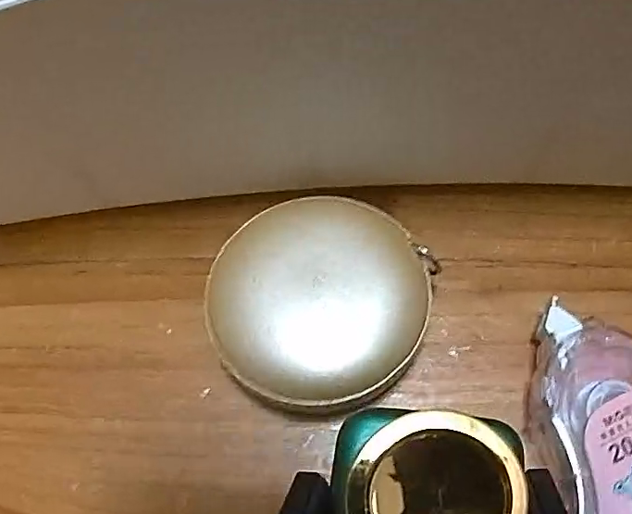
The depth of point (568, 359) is 4.6 in.
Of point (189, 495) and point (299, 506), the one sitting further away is point (189, 495).
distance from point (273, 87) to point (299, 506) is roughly 3.2 in
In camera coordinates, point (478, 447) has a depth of 3.2 in.
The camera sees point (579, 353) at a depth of 4.6 in.
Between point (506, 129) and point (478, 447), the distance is 3.1 in.
